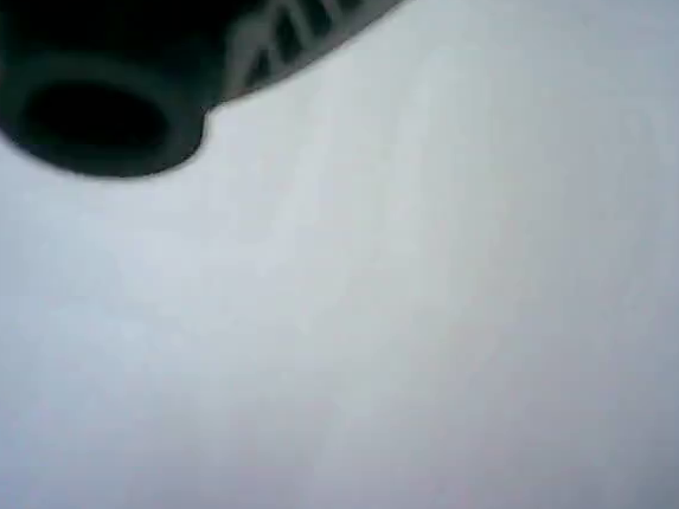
(1) Can you tell how far pixel (139, 504) is from the camera?
Solution: About 254 mm
(2) Could you figure out which of pixel (158, 472) and pixel (594, 297) is farther away?
Solution: Pixel (158, 472)
(3) What distance is pixel (511, 463) from the camera at?
Solution: About 238 mm
(4) Estimate the real-world distance between pixel (594, 297) and pixel (164, 493).
Solution: About 210 mm
(5) How far do you reckon pixel (158, 472) is from pixel (139, 504)?
Solution: About 21 mm
(6) What's the range from the camera to pixel (567, 377)?
Solution: About 225 mm
